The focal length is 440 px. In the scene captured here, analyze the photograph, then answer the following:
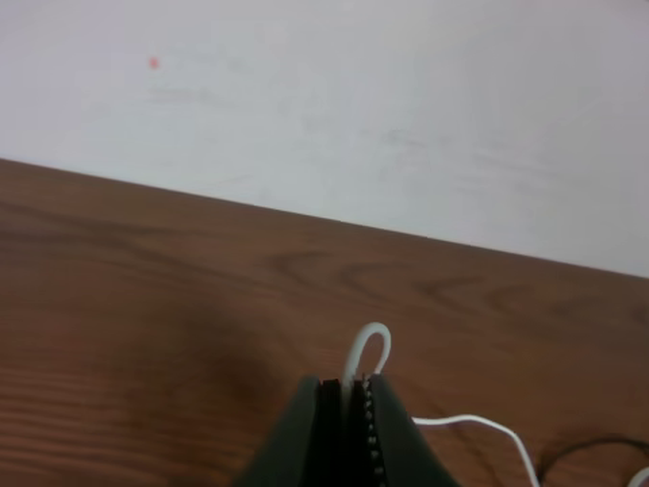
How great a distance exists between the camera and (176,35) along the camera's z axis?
0.453 m

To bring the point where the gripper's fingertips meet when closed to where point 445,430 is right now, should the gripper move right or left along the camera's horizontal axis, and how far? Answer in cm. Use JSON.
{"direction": "right", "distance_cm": 11.5}

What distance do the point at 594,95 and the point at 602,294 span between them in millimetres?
308

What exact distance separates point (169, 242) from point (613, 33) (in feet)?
1.753

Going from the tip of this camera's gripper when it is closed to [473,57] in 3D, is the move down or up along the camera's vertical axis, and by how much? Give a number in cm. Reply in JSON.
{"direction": "up", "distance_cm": 23.3}

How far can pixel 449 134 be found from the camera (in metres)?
0.525

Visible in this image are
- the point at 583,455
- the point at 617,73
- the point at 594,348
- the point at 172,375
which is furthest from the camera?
the point at 594,348

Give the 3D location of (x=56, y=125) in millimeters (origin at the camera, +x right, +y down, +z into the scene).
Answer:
(-312, -138, 522)

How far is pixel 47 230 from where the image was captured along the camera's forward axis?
489mm

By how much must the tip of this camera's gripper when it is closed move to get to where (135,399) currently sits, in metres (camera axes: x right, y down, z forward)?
(-0.164, 0.100, 0.286)

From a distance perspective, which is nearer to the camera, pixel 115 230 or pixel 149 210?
pixel 115 230

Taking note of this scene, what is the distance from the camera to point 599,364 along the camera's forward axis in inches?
21.03

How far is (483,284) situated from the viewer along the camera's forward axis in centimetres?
59.3

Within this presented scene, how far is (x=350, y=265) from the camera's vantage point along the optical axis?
560 millimetres

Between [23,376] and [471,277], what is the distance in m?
0.508

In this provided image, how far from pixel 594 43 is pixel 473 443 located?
43.2 cm

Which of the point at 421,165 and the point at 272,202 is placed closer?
the point at 421,165

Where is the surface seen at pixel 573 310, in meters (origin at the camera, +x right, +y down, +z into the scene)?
(0.350, 0.094, 0.598)

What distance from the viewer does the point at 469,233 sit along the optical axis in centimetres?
63.1

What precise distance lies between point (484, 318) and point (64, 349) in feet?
1.504

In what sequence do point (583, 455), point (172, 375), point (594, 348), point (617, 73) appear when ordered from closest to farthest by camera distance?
1. point (172, 375)
2. point (583, 455)
3. point (617, 73)
4. point (594, 348)

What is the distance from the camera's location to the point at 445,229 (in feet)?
2.051

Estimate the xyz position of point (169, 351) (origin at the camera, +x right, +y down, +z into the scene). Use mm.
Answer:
(-145, 101, 420)

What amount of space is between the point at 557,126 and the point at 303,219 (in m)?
0.339

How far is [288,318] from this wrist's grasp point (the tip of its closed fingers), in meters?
0.388

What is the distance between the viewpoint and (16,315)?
1.347 ft
